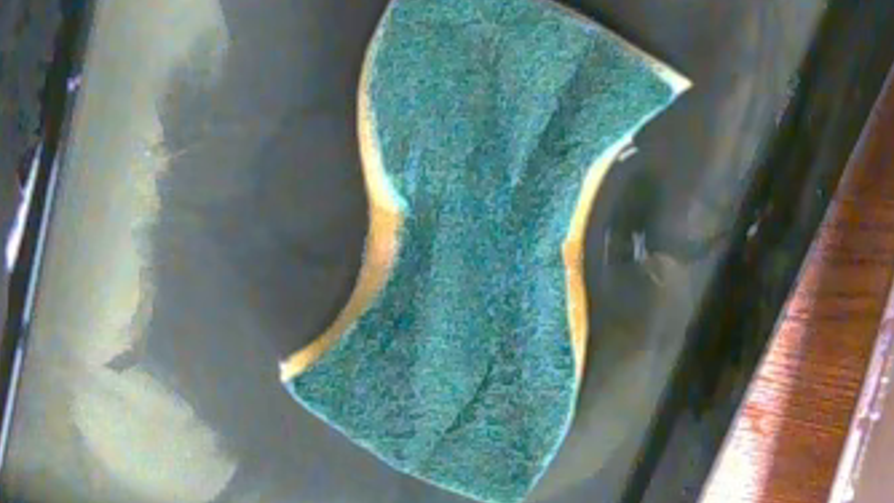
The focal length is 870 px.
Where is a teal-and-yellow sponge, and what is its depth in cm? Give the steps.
Pixel: (475, 239)
Endpoints: (389, 463), (551, 1)
Size in pixels = √((551 − 389)² + (463 − 1)²) = 490 px
Real size ≈ 11.7 cm
Distance = focal length × real size / size in pixels = 870 × 11.7 / 490 = 20.8 cm
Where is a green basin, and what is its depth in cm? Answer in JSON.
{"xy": [36, 239], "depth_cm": 23.0}
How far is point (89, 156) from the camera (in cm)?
22.4
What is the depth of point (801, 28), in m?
0.215
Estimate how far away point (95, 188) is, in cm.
22.7
